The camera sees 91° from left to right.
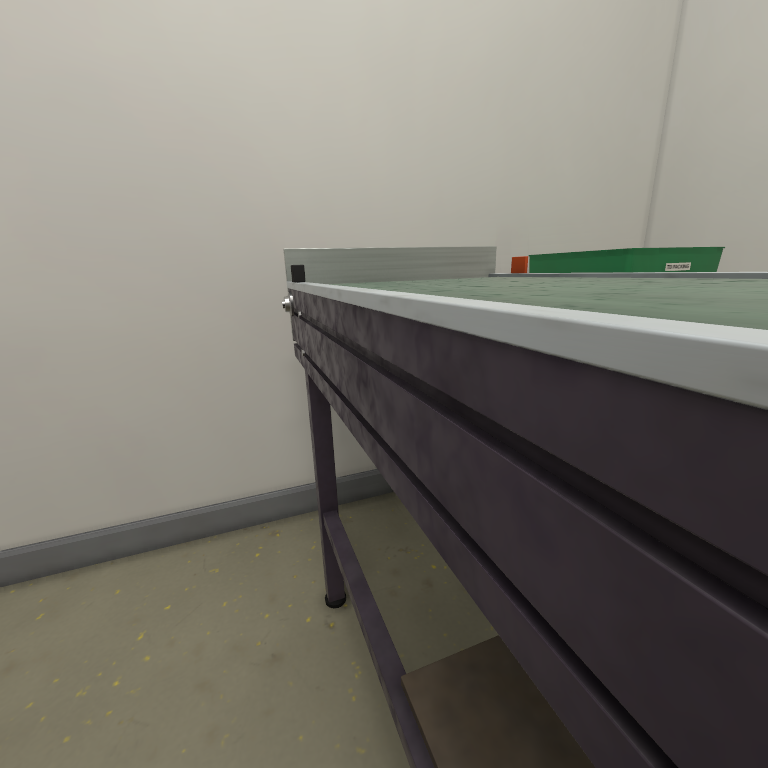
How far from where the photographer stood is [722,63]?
119.5 centimetres

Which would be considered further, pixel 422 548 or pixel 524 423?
pixel 422 548

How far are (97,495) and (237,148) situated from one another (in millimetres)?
989

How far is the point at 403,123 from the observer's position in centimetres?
105.8

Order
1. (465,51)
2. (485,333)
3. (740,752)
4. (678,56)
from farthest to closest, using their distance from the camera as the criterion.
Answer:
(678,56)
(465,51)
(485,333)
(740,752)

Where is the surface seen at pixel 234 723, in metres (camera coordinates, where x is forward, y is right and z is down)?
(0.674, -0.268, 0.608)

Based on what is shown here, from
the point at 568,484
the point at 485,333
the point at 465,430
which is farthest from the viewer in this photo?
the point at 465,430

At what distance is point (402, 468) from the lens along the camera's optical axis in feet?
1.000

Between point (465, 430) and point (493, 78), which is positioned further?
point (493, 78)

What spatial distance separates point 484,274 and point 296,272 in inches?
20.53

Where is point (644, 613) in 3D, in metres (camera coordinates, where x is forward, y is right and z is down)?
(0.115, 0.080, 0.070)

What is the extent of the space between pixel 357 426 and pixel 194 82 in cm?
96.8

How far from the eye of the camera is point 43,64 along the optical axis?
77.9cm

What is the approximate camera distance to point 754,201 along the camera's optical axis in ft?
3.826

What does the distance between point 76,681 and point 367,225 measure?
4.096 ft

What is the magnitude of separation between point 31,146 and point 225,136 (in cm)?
39.6

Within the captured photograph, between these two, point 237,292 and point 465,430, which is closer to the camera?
point 465,430

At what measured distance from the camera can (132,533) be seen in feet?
3.526

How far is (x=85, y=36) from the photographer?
79.0 centimetres

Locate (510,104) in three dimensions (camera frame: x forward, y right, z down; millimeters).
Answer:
(1154, 388, -857)

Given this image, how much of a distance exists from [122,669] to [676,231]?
206.9 centimetres

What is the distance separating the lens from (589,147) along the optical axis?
1292mm

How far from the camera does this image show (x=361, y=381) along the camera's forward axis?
14.80 inches
